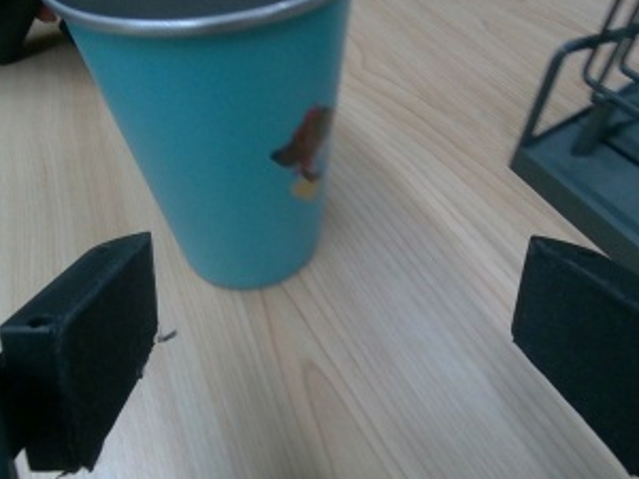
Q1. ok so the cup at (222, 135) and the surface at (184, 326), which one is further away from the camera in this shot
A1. surface at (184, 326)

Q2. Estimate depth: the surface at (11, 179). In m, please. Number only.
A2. 0.232

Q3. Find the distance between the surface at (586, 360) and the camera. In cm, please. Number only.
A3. 7.9

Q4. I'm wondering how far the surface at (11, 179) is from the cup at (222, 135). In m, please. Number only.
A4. 0.175

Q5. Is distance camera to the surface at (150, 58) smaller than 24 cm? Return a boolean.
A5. True

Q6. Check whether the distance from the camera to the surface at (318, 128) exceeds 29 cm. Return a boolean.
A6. False

